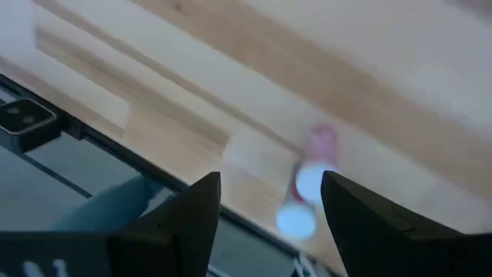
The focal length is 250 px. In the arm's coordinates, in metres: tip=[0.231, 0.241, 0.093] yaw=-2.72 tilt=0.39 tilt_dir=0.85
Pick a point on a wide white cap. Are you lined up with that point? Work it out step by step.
Wide white cap: pixel (296, 216)
Spot straight below the gripper: (307, 105)
Offset right in the picture ≈ 0.008 m (as if seen from straight overhead; perspective puts the point's pixel left of the landing spot)
Offset up in the picture ≈ -0.052 m
Picture right, in the arm's axes = (cos(yaw), sin(yaw)) = (cos(-2.72), sin(-2.72)) = (-0.912, -0.409)
Picture up, in the arm's axes = (-sin(yaw), cos(yaw)) = (0.409, -0.912)
Move = offset right * picture right + offset up * picture up = 0.008 * (-0.912, -0.409) + (-0.052) * (0.409, -0.912) = (-0.029, 0.044) m
Goal = tip + move = (0.231, 0.241) + (-0.029, 0.044) = (0.202, 0.285) m
Distance to move = sqrt((-0.029)^2 + 0.044^2) = 0.053 m
Lined up (within 0.02 m)? 0.053 >= 0.02, so no
